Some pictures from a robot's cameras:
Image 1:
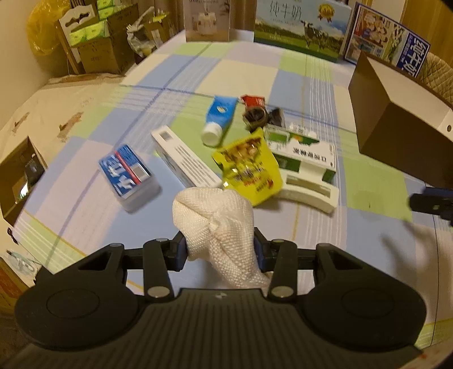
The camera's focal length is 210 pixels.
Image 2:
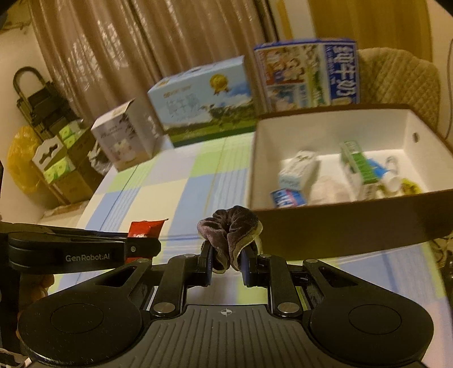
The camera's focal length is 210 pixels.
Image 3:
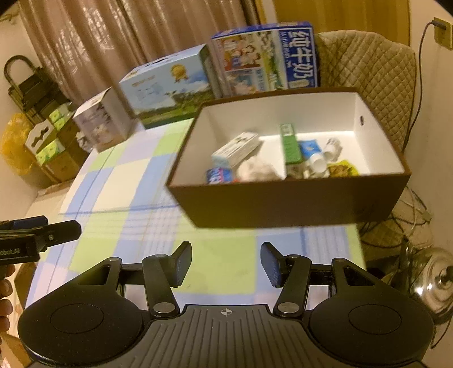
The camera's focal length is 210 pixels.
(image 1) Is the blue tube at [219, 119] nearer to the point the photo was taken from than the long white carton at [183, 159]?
No
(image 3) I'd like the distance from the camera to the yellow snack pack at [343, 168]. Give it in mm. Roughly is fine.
Roughly 354 millimetres
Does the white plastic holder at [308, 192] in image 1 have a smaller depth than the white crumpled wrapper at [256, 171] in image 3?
Yes
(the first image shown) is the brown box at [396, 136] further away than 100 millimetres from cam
Yes
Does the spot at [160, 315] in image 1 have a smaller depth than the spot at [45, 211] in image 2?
Yes
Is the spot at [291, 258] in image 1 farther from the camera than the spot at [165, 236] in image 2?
No
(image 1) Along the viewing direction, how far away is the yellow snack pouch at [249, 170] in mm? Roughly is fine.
Roughly 257 millimetres
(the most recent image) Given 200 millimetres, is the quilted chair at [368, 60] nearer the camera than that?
No
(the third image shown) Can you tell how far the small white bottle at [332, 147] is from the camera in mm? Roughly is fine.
Roughly 376 millimetres
